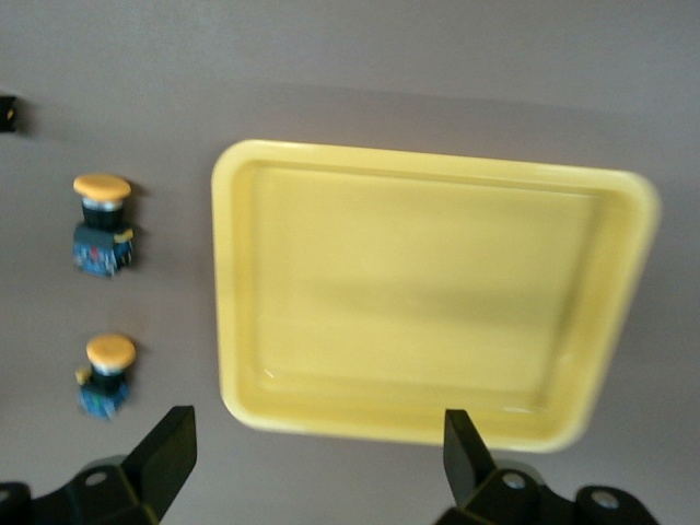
Aiming the end effector at the yellow button at (98, 186) requires, in the camera image, a move up.
The lateral move that lines the hand up with the yellow button at (98, 186) is 7 inches left.
Centering the claw on the yellow tray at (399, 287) means moving it 2 inches right and 1 inch up.
